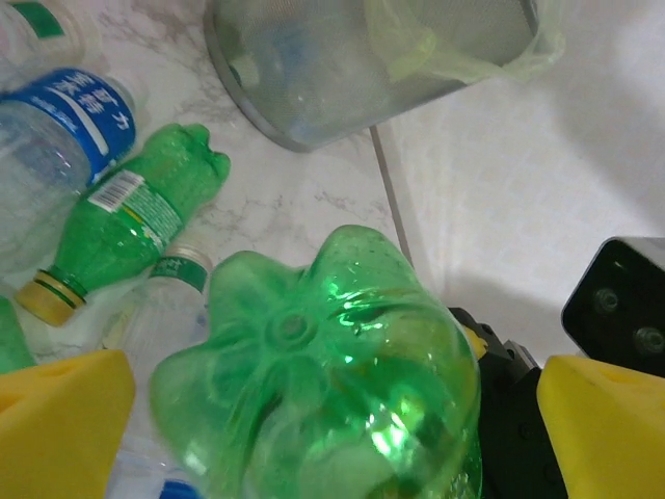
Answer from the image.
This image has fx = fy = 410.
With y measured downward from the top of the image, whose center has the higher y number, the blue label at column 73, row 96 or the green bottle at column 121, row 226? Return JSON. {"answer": "the green bottle"}
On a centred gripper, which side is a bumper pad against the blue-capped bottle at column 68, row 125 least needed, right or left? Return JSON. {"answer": "right"}
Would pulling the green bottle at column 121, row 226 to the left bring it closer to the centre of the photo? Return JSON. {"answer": "no"}
